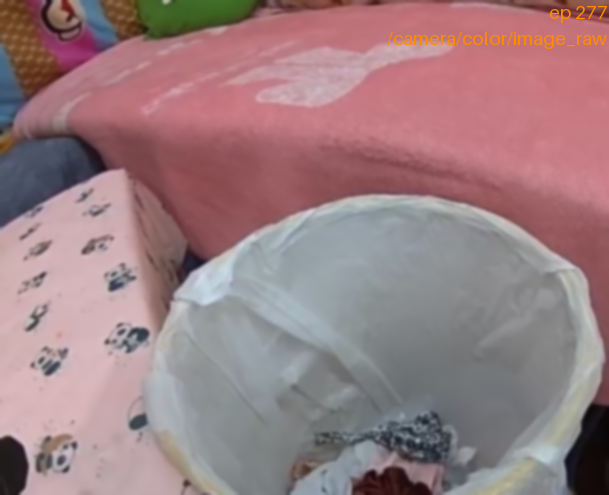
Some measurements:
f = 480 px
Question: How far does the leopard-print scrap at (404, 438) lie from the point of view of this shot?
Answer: 39.6 cm

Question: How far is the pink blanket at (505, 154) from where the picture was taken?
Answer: 33.7 cm

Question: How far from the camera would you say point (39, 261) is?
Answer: 44.9 cm

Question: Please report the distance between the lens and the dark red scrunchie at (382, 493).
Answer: 34.7 cm

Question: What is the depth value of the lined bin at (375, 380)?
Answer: 42.9 cm

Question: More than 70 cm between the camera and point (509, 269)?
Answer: No

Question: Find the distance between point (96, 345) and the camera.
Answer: 31.3 cm

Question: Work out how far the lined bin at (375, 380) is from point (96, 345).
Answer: 24.9 cm

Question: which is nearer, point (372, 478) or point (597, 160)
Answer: Point (597, 160)

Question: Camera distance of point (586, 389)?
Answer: 18.2 cm

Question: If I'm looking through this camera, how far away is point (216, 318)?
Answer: 30.4 cm

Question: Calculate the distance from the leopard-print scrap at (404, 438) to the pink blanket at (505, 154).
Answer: 25.4 cm

